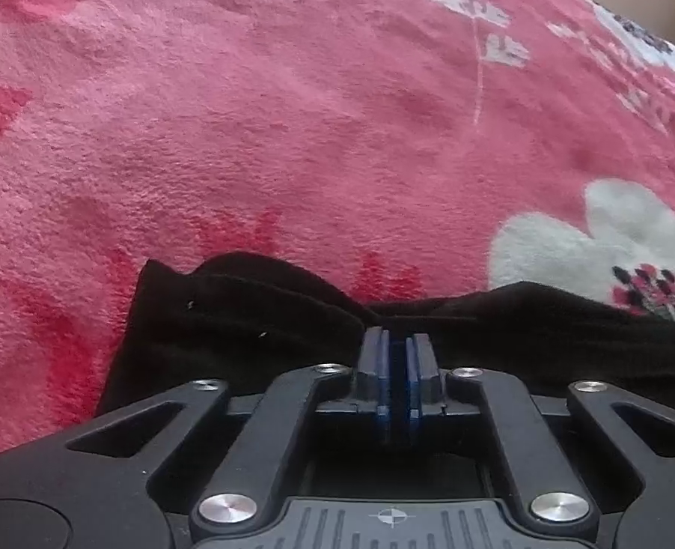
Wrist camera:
Question: How far does point <587, 79> sit from point <442, 454>?
A. 55.7 cm B. 35.6 cm
Answer: B

Question: Given point <519, 251> and point <673, 84>, return the one closer to the camera.
A. point <519, 251> B. point <673, 84>
Answer: A

Question: I need to know: is point <416, 370> nearer the camera than point <409, 164> is?
A. Yes B. No
Answer: A

Question: I want to know how far point <183, 77> is from the camera.
A. 43.1 cm B. 21.6 cm
Answer: B

Question: Point <587, 79> — depth?
A. 66.3 cm B. 36.3 cm
Answer: B

Question: How far does the camera sit from point <442, 454>?
A. 19.7 cm B. 5.0 cm C. 9.9 cm
Answer: C

Question: Between point <519, 251> and point <673, 84>, what's the distance?
A. 39.4 cm B. 25.0 cm
Answer: A

Question: How far apart, point to point, are point <409, 164> and point <183, 77>?
A. 18.2 cm B. 5.7 cm C. 3.2 cm D. 10.2 cm
Answer: D

